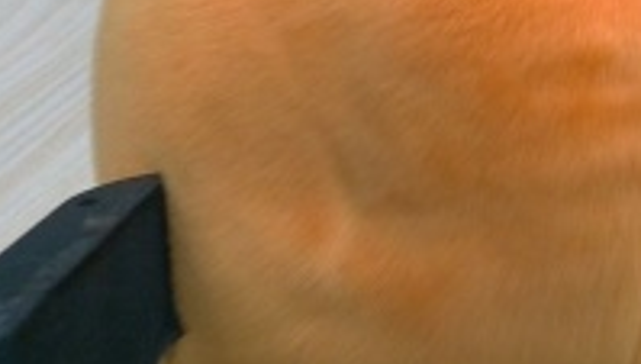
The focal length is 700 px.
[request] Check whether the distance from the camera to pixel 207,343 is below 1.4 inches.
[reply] no
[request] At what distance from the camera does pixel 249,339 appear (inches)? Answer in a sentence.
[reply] The estimated depth of pixel 249,339 from the camera is 3.3 inches.
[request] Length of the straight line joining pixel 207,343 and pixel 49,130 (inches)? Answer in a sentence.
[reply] Between pixel 207,343 and pixel 49,130, the distance is 6.8 inches.
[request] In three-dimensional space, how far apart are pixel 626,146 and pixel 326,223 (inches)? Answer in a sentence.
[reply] A string stretched from pixel 626,146 to pixel 326,223 would measure 1.3 inches.
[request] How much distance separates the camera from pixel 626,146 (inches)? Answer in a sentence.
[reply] The distance from the camera to pixel 626,146 is 2.7 inches.
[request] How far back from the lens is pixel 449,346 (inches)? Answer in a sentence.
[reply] From where the picture was taken, pixel 449,346 is about 2.9 inches away.
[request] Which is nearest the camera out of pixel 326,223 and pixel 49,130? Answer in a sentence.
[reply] Weighing pixel 326,223 against pixel 49,130 for camera distance, the nearer is pixel 326,223.
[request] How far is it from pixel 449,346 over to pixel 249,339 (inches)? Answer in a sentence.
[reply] distance from pixel 449,346 to pixel 249,339 is roughly 0.9 inches
